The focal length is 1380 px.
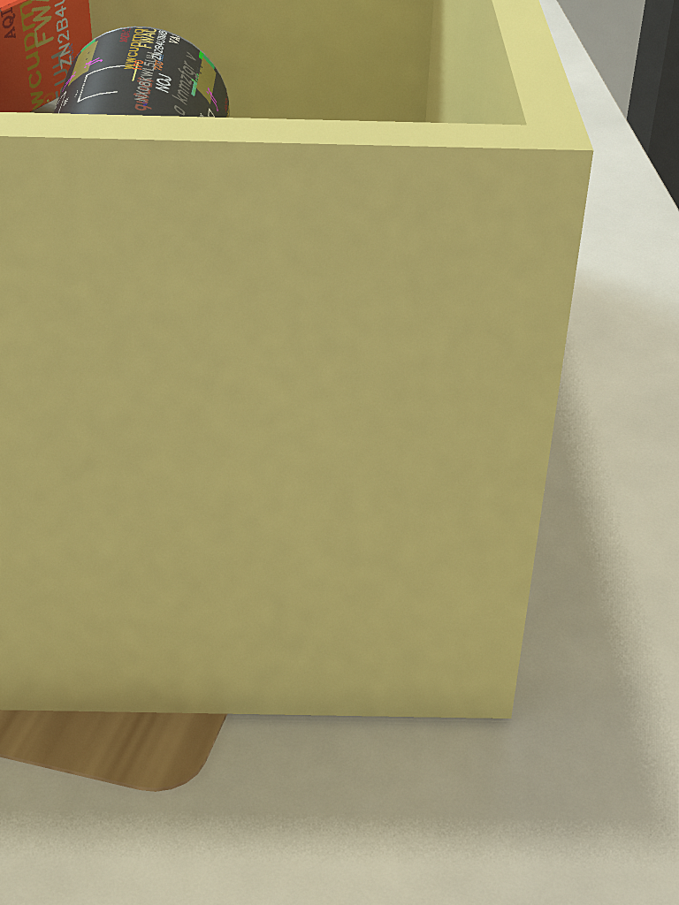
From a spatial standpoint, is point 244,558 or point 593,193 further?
point 593,193

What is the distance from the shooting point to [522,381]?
1.044 feet

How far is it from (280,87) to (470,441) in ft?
0.964

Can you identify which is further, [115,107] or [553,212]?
[115,107]

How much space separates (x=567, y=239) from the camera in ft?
0.974

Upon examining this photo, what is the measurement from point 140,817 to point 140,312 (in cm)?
13.5

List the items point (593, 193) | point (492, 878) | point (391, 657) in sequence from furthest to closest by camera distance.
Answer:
point (593, 193)
point (391, 657)
point (492, 878)

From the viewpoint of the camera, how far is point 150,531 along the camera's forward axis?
13.57 inches

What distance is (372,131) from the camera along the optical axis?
290mm

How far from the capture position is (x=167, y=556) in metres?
0.350

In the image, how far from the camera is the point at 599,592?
43.1 centimetres

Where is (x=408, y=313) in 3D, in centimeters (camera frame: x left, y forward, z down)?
(-1.6, 30.8, -3.1)

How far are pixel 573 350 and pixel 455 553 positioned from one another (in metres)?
0.218

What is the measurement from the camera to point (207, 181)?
28.9 centimetres

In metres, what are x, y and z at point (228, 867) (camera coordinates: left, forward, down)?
(0.028, 0.344, 0.104)

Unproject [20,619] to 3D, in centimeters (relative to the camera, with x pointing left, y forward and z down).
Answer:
(8.4, 36.3, 4.4)

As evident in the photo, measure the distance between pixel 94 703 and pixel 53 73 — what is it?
0.699 feet

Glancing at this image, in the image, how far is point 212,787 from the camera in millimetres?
364

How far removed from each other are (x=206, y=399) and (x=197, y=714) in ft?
0.348

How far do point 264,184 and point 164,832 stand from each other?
16.9 centimetres

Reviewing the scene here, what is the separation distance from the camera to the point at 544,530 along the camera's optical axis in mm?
455

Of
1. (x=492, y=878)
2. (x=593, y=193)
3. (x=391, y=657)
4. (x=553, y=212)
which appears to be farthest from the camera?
(x=593, y=193)
